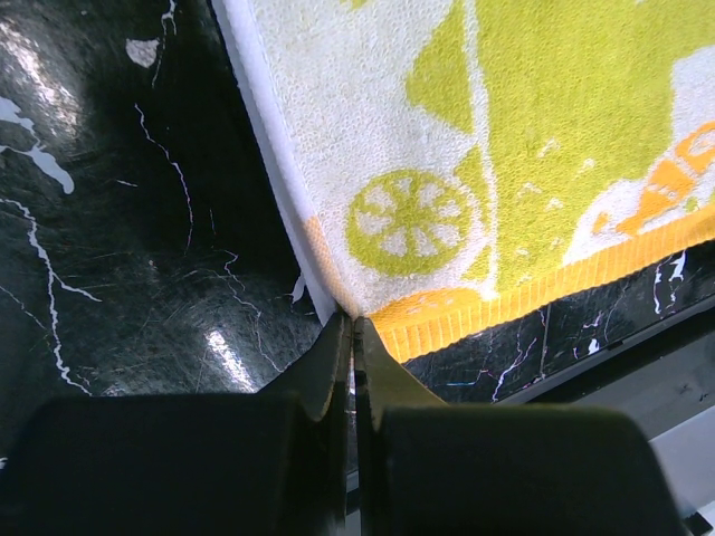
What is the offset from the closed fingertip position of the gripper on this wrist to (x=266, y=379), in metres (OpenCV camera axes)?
(-0.031, 0.019, 0.007)

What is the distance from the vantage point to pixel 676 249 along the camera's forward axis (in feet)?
0.61

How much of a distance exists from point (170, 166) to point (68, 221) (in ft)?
0.09

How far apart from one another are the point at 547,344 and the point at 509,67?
0.14m

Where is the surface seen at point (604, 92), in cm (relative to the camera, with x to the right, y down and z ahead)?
(7.3, -5.4, 12.9)

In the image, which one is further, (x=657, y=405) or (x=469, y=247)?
(x=657, y=405)

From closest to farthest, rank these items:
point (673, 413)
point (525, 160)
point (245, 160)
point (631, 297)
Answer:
1. point (245, 160)
2. point (525, 160)
3. point (631, 297)
4. point (673, 413)

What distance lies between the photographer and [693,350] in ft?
0.91

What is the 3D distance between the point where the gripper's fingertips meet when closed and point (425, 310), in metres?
0.03

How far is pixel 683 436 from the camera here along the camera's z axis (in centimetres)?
37.0

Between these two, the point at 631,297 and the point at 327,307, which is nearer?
the point at 327,307

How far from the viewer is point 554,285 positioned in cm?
17.1

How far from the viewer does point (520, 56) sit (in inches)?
4.43

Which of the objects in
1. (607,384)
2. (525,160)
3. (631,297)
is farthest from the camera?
(607,384)

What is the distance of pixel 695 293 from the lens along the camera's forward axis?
0.24m

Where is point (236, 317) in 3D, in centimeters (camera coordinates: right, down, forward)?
(-3.8, 1.4, 13.6)

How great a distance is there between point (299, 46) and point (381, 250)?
6.0 centimetres

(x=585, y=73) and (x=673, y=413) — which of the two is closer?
(x=585, y=73)

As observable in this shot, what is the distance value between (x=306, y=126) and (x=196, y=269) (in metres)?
0.05

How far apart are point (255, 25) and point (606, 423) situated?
0.307 ft

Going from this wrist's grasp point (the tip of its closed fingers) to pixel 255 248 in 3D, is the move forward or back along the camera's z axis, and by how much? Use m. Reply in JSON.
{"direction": "back", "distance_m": 0.025}

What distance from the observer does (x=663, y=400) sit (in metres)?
0.31

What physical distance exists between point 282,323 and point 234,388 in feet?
0.10

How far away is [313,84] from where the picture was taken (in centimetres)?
10.0

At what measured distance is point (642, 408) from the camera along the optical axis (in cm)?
30.2

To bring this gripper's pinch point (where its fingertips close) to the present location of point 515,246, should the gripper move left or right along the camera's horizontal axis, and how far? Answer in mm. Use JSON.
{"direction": "right", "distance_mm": 55}

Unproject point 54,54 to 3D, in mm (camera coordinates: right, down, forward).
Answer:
(-59, -42, 84)
